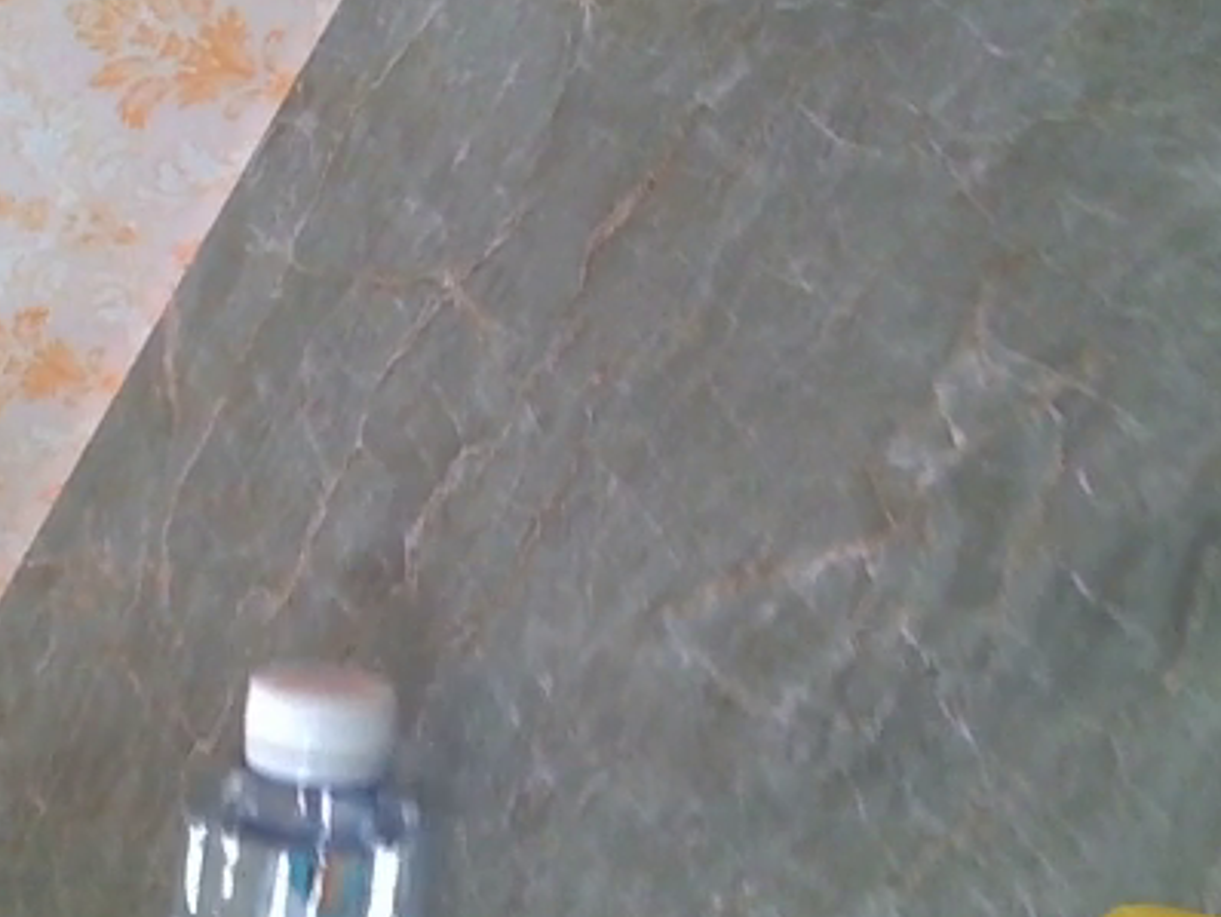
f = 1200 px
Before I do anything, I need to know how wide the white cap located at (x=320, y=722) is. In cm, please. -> Just about 3.1 centimeters.
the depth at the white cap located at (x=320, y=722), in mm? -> 249 millimeters, roughly.
